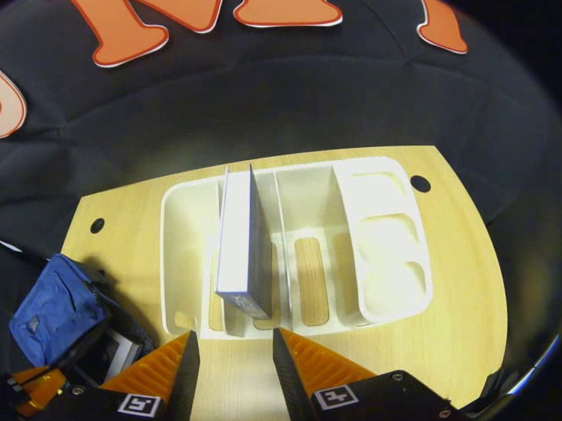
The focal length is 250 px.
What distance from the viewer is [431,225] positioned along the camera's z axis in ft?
1.49

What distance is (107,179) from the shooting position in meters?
0.54

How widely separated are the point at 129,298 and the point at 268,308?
303 millimetres

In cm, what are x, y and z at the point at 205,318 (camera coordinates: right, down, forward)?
(-12.3, 21.1, 36.2)

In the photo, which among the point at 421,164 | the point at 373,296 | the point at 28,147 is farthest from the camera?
the point at 421,164

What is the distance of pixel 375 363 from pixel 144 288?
0.46 metres

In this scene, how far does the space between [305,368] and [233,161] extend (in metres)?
0.55

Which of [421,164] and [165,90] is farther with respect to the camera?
[421,164]

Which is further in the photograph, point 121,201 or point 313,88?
point 121,201

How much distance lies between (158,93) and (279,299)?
1.438 ft

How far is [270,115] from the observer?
1.417ft

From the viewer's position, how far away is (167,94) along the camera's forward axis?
32.9cm

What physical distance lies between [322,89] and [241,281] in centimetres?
37.5

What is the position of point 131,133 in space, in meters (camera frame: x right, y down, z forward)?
(-0.287, -0.185, 0.398)

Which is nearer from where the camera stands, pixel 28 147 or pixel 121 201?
pixel 28 147

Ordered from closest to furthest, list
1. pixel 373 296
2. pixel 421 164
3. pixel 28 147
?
pixel 373 296, pixel 28 147, pixel 421 164

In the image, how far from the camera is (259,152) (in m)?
0.56

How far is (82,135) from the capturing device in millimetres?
351

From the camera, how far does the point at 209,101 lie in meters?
0.37

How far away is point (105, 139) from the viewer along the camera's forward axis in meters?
0.39

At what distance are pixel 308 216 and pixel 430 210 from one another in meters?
0.30

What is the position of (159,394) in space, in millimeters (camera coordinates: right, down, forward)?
(-43, 83, 60)

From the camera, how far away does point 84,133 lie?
347 mm
